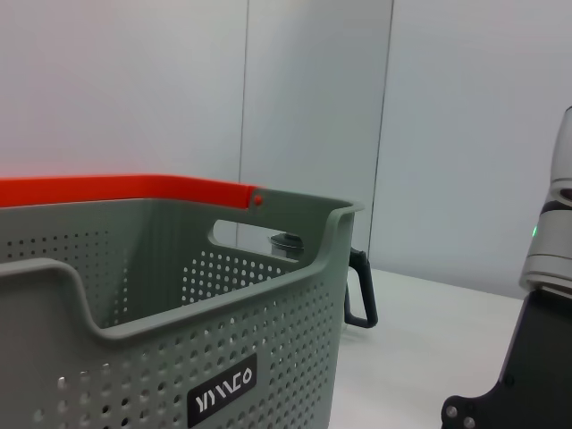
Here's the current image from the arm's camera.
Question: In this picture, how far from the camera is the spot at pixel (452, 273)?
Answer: The spot at pixel (452, 273) has a depth from the camera of 38.4 inches.

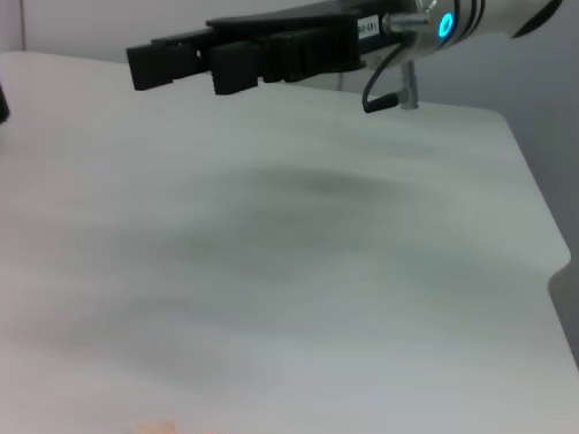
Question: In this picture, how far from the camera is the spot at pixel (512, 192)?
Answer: The spot at pixel (512, 192) has a depth from the camera of 21.7 inches.

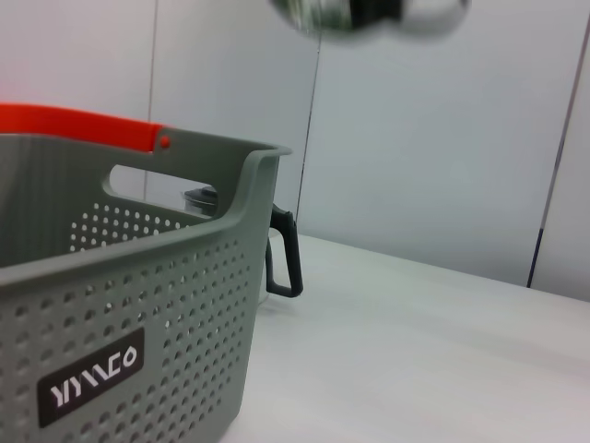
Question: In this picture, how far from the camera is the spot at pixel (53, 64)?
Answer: The spot at pixel (53, 64) has a depth from the camera of 19.6 inches.

